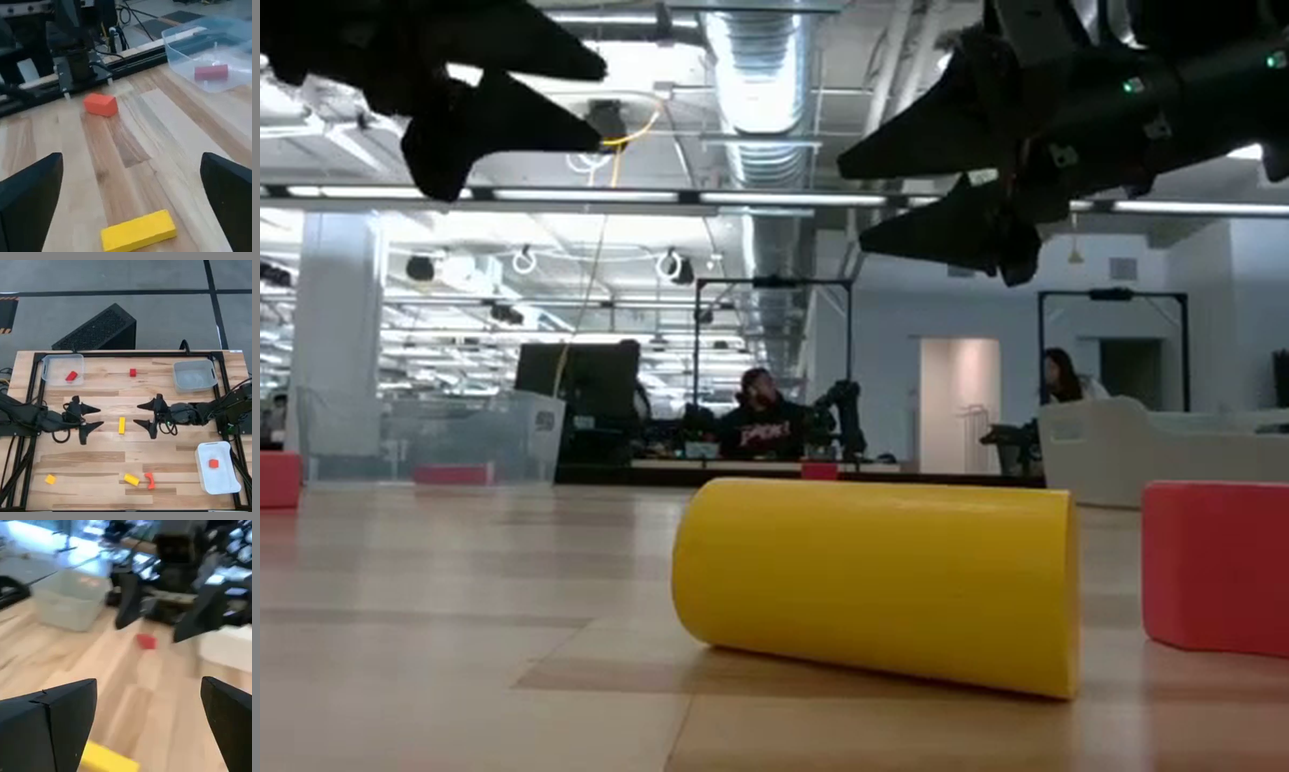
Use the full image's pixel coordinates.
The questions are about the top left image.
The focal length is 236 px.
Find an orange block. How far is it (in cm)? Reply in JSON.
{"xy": [101, 104], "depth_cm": 43.9}
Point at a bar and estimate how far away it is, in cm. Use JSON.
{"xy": [139, 230], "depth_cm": 23.7}
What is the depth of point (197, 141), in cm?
34.0
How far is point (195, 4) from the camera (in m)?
4.323
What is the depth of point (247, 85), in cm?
42.2
